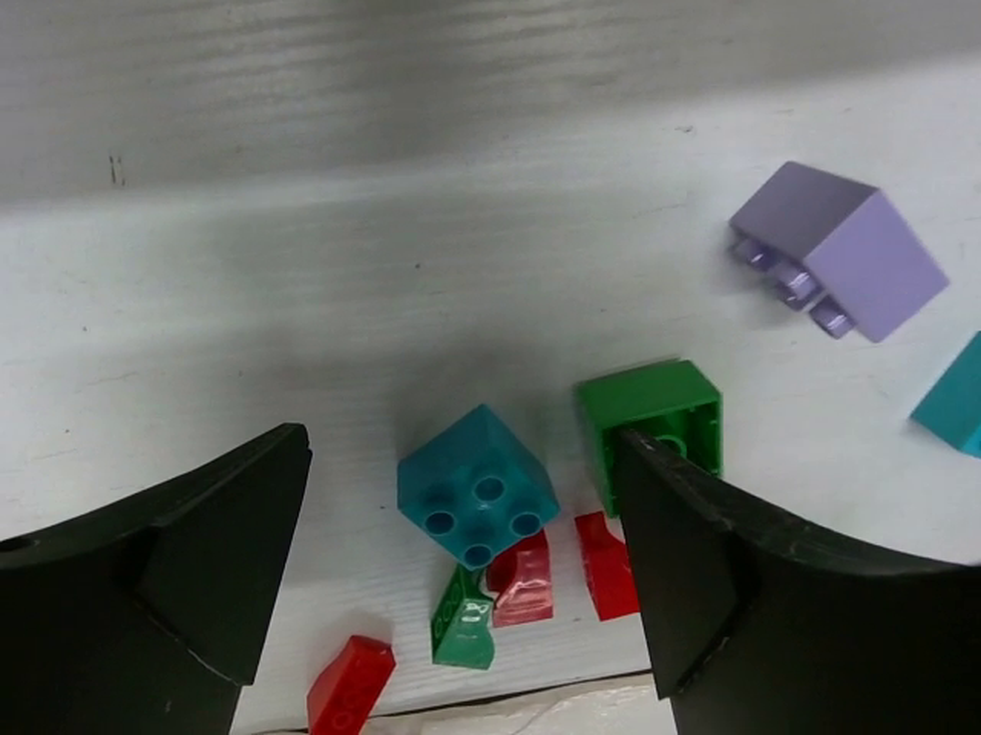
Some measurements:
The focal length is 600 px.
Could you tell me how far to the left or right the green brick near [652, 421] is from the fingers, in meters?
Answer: Right 0.049 meters.
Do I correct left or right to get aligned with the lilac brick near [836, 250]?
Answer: Right.
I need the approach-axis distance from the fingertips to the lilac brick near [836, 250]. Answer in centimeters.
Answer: 1.5 centimeters.
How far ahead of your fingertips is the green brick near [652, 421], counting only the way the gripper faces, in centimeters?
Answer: 0.5 centimeters.
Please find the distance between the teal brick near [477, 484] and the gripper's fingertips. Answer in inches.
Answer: 0.5 inches.
